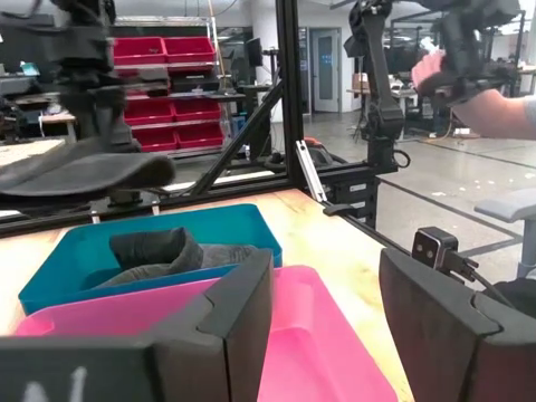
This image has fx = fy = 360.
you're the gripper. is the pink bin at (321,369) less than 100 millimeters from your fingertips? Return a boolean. False
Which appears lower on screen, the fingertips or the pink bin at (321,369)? The pink bin at (321,369)
